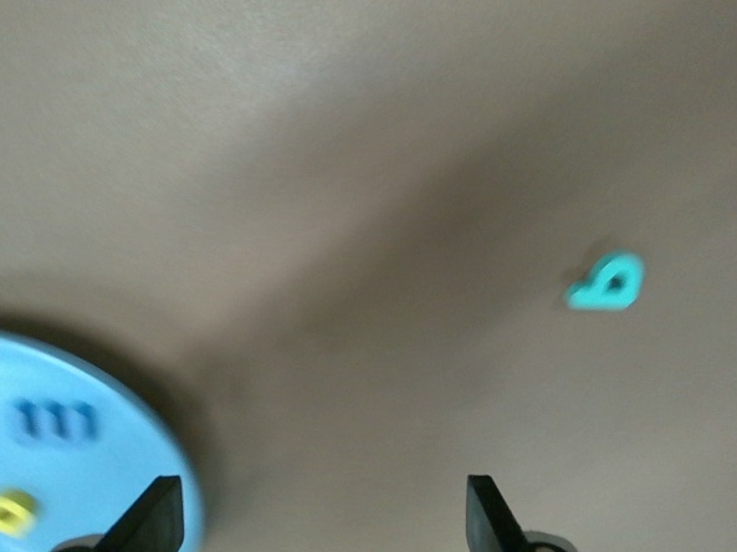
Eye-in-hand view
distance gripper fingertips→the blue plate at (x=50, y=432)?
Something like 0.168 m.
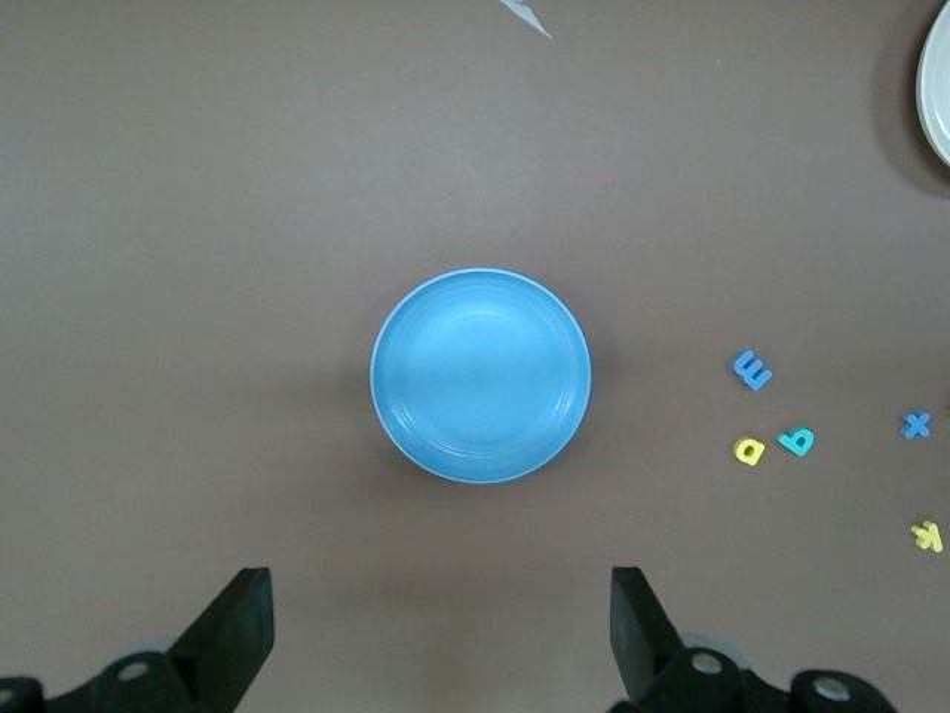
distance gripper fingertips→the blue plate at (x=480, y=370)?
Something like 0.375 m.
